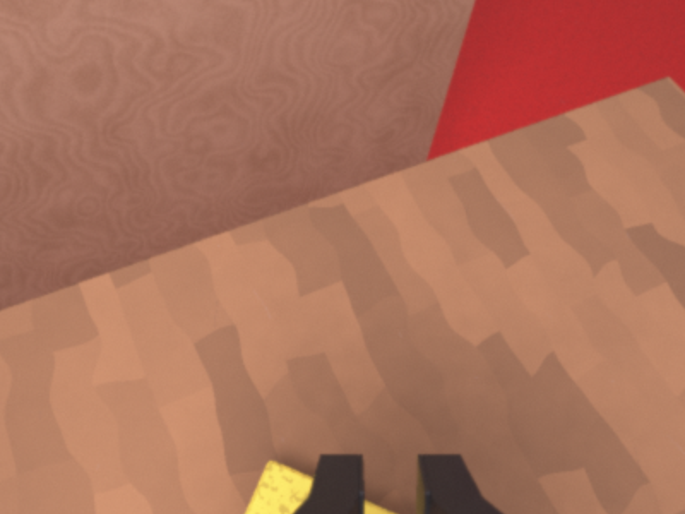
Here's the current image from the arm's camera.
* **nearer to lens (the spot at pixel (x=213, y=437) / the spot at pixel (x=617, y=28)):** The spot at pixel (x=213, y=437).
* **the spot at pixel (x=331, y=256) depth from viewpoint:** 43.1cm.
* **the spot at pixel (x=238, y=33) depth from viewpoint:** 66.4cm.
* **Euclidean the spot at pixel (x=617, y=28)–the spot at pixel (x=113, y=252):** 145.0cm.
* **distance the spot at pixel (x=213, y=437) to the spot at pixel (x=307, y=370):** 7.0cm.
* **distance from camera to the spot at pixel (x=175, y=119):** 72.7cm.
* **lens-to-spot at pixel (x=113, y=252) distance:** 88.9cm.
